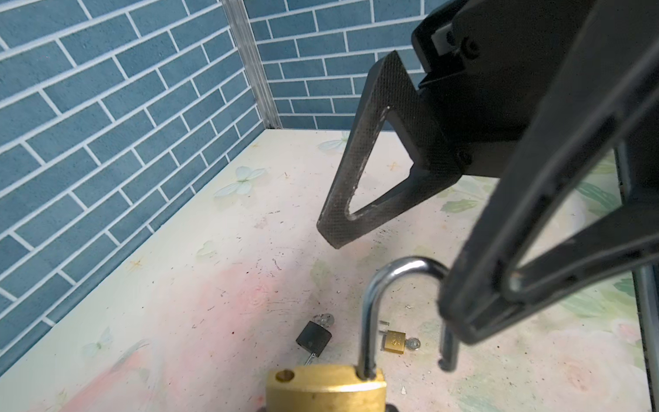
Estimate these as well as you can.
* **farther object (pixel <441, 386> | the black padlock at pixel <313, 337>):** The black padlock at pixel <313, 337>.
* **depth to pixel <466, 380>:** 26 cm.
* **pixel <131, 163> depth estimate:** 55 cm.
